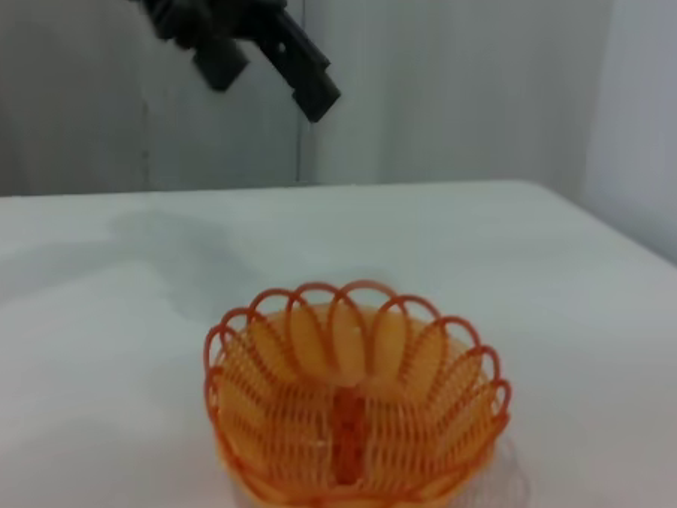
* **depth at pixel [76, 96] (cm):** 184.4
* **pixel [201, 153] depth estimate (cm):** 194.1
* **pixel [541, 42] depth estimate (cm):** 104.3
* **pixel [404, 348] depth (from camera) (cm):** 48.2
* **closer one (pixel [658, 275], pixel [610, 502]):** pixel [610, 502]
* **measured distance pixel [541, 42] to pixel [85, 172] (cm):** 116.0
